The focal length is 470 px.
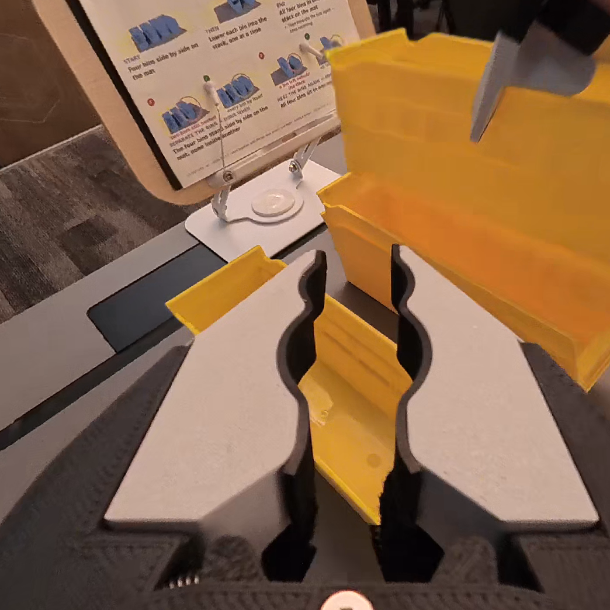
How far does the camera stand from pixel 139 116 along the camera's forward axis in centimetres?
46.2

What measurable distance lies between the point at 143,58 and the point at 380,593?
50.1 cm

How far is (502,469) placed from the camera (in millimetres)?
68

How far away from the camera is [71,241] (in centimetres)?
202.6

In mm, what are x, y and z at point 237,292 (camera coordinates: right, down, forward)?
(-63, -14, 483)

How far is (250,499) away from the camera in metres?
0.069

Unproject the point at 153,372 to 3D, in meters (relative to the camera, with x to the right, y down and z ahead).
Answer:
(-0.027, 0.012, 0.093)

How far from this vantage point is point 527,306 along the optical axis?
41.6cm

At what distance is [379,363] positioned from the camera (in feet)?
1.284

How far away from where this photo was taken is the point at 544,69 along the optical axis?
254 mm

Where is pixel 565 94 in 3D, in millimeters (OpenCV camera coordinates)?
(154, -124, 255)

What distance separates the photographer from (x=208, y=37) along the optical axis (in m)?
0.475

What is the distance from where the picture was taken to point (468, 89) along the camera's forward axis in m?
0.294
